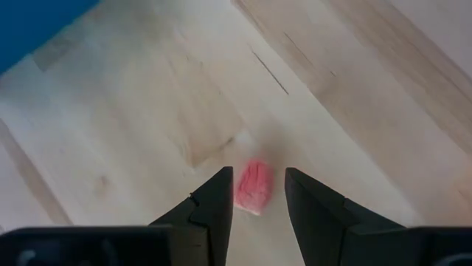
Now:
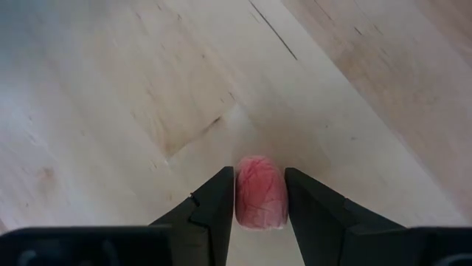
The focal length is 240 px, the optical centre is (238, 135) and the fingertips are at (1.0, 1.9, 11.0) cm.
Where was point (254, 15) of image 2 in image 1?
[256, 62]
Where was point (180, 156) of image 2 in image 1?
[203, 167]
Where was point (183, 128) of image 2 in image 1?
[205, 146]
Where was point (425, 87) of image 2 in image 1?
[381, 115]
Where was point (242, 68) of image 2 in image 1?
[248, 101]
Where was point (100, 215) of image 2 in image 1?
[142, 212]
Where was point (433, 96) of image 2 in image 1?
[388, 122]
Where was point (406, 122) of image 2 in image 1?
[370, 142]
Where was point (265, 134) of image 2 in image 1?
[266, 150]
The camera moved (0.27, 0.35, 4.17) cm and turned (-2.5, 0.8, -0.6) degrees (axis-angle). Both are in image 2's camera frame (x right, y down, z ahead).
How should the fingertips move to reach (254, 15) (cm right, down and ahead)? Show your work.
In image 1: (256, 62)
Lens distortion: small
Without the rotation = (256, 62) rotated by (2.5, -0.8, 0.6) degrees = (254, 51)
Disparity in y = 51 − 15 = 36 px
Pixels from centre = 51 − 135 = -84 px
Depth = (focal length × move down − pixels from centre × move ahead) / disparity = (240 × 0.35 − (-84) × 4.17) / 36 = (84 − (-350.28)) / 36 = 434.28 / 36 = 12.1 cm
Right of the camera = (x − centre x) × depth / focal length = (254 − 238) × 12.1 / 240 = 0.8 cm
Down from the camera = (y − centre y) × depth / focal length = (15 − 135) × 12.1 / 240 = -6.0 cm
Offset = (right, down, depth) − fingertips = (0.8, -6.0, 12.1) − (1.0, 1.9, 11.0) = (-0.2, -7.9, 1.1) cm
Would the fingertips close on that exact spot? no
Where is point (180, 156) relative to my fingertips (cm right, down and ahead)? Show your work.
In image 1: (203, 167)
Lens distortion: small, but the point shifts too little to triangulate reliably
Depth by eye ≈ 11.9 cm
Right of the camera = (x − centre x) × depth / focal length = (180 − 238) × 11.9 / 240 = -2.9 cm
Down from the camera = (y − centre y) × depth / focal length = (156 − 135) × 11.9 / 240 = 1.0 cm
Offset = (right, down, depth) − fingertips = (-2.9, 1.0, 11.9) − (1.0, 1.9, 11.0) = (-3.9, -0.9, 0.9) cm
Would the fingertips close on that exact spot? maybe
